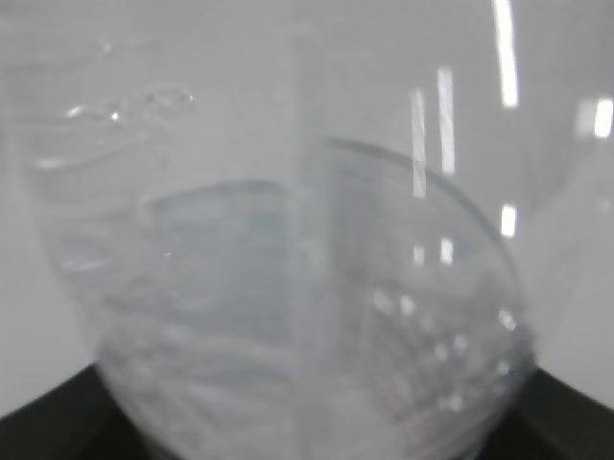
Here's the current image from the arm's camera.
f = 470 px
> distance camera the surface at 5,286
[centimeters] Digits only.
38.3
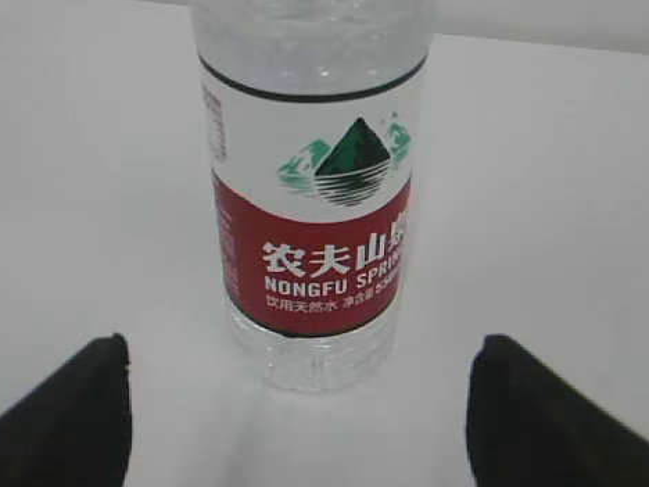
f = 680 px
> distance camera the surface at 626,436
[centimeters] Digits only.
8.5
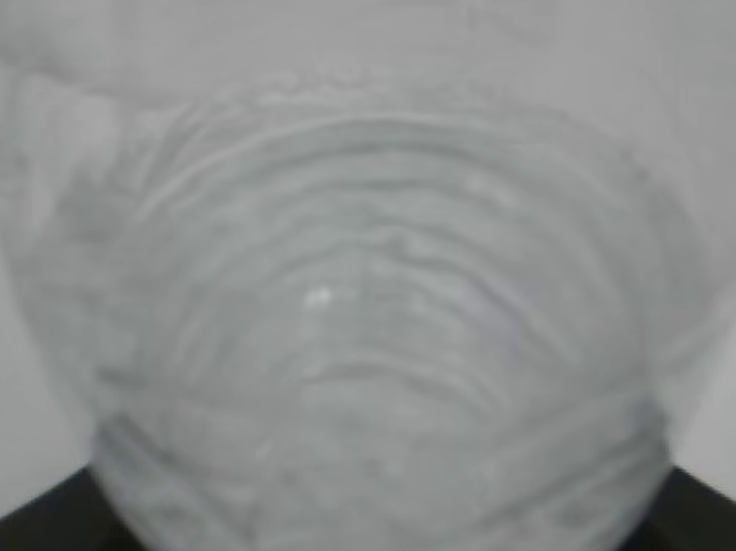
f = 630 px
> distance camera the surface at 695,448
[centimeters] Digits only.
30.4
